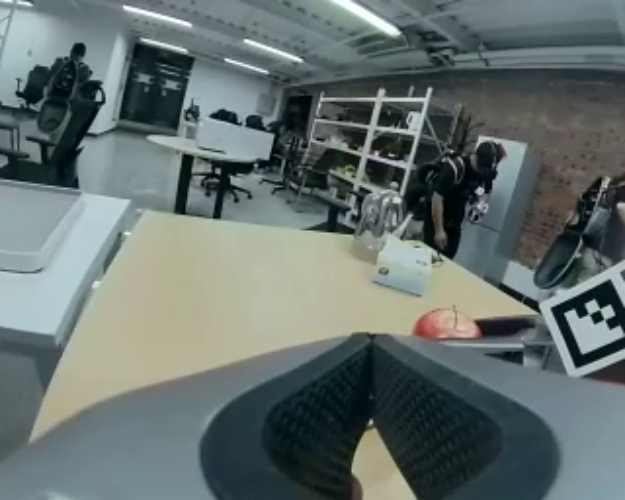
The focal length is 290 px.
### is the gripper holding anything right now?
doesn't look like it

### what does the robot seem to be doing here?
maybe reaching for something on the table

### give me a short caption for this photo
gripper view over a wooden table in a workshop office

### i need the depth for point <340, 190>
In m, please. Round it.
4.5

